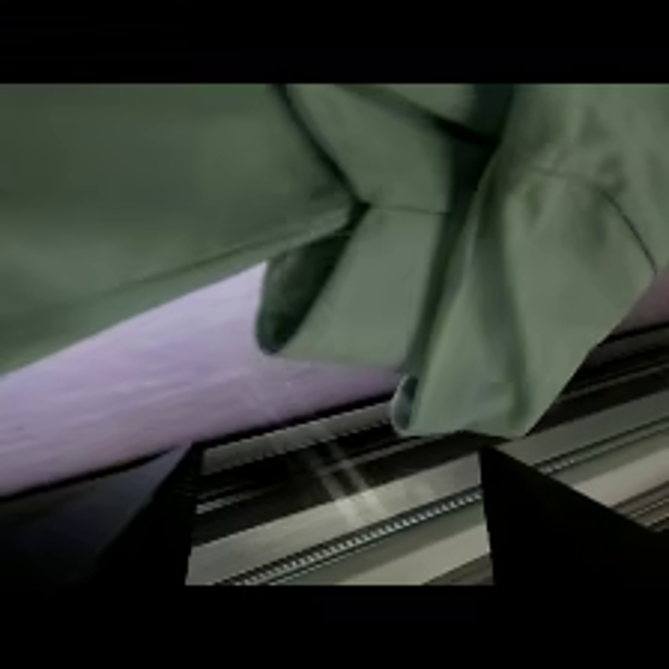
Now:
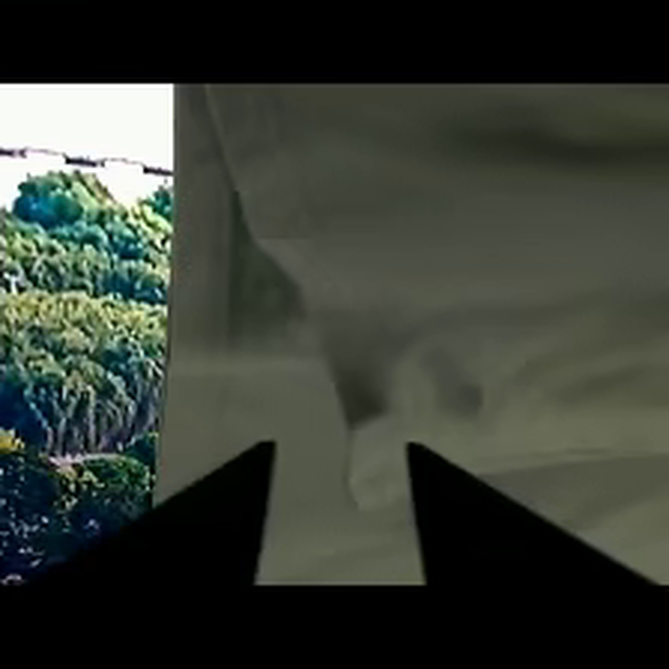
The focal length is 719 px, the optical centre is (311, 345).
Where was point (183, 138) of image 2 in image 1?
out of view
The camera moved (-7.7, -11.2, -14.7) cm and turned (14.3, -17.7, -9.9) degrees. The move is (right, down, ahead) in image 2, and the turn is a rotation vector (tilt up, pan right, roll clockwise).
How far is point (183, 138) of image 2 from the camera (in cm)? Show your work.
Same point in image 1: out of view, so can't triangulate
Depth: about 25.1 cm
